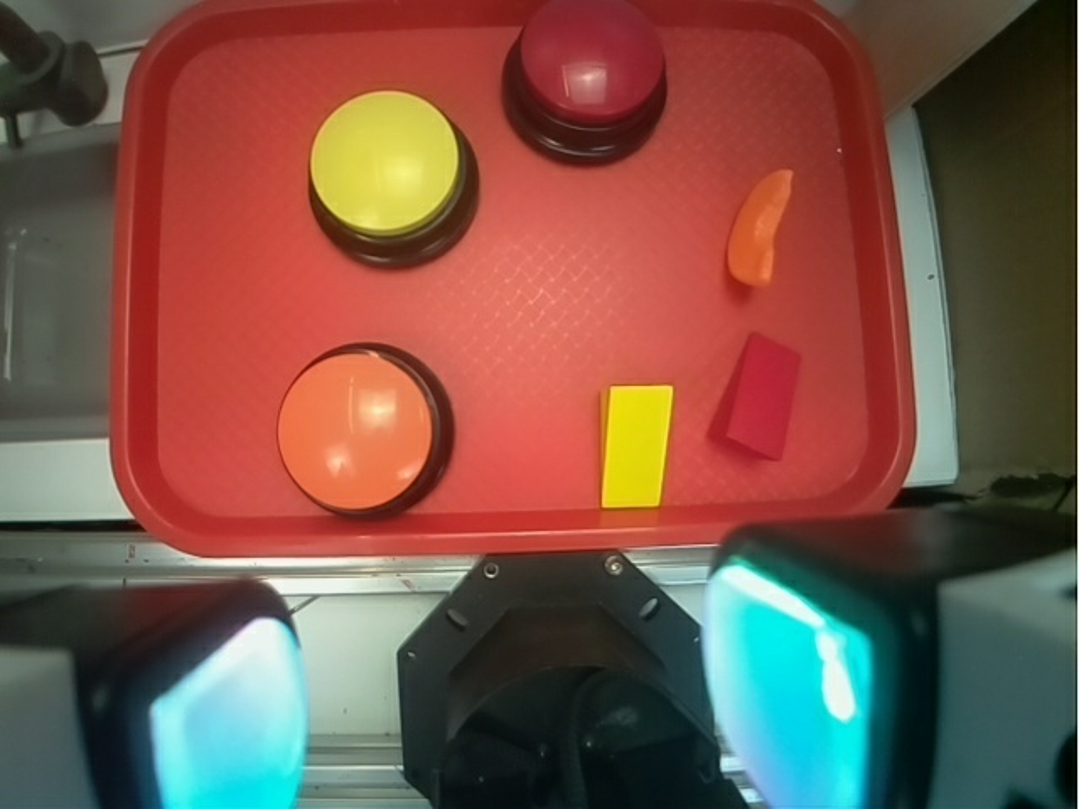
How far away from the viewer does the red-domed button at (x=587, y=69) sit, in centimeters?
Around 27 cm.
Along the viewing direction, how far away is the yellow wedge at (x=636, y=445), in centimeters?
28 cm from the camera.
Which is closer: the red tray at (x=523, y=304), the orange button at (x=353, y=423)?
the orange button
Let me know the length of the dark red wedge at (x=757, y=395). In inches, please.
Roughly 2 in at its longest.
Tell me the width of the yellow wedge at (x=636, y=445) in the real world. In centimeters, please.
About 3 cm.
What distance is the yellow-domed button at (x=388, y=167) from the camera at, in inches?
Maybe 10 in.
